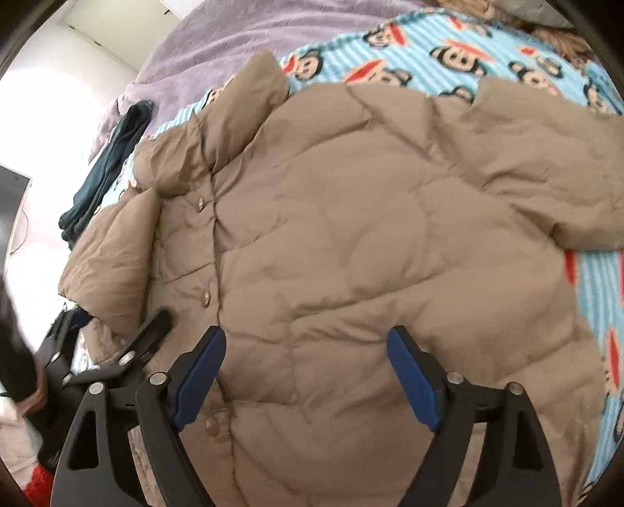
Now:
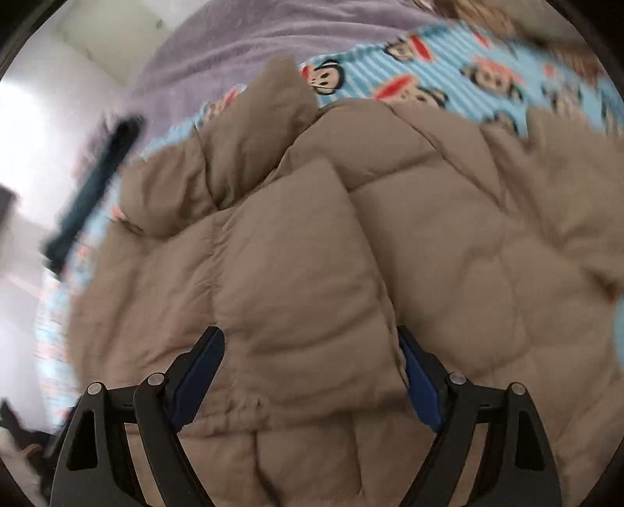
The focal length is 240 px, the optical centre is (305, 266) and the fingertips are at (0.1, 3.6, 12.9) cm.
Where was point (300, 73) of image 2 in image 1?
[288, 63]
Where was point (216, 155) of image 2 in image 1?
[209, 132]
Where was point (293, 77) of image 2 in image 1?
[270, 68]
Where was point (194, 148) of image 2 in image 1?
[193, 127]
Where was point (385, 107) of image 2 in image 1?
[345, 87]
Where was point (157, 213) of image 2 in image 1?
[164, 178]
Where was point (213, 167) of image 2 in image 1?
[207, 141]
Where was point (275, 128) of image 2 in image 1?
[253, 109]
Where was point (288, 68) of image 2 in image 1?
[266, 61]
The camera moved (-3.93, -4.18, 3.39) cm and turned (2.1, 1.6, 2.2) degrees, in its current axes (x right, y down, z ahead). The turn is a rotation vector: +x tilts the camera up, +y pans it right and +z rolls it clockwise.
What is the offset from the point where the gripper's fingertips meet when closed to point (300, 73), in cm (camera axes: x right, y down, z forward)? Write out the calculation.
Match in image 1: (288, 63)
Lens distortion: too large to triangulate
Estimated depth ≈ 15.3 cm
Right of the camera ≈ -0.4 cm
Down from the camera ≈ -16.1 cm
From the fingertips = (right, down, depth) − fingertips = (-0.4, -16.1, 15.3) − (0.1, 3.6, 12.9) = (-0.5, -19.7, 2.4) cm
Between the fingers? no
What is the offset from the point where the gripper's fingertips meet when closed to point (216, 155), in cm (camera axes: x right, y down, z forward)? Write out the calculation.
Match in image 1: (209, 132)
Lens distortion: too large to triangulate
Estimated depth ≈ 17.0 cm
Right of the camera ≈ -7.2 cm
Down from the camera ≈ -9.0 cm
From the fingertips = (right, down, depth) − fingertips = (-7.2, -9.0, 17.0) − (0.1, 3.6, 12.9) = (-7.3, -12.6, 4.1) cm
Between the fingers? no
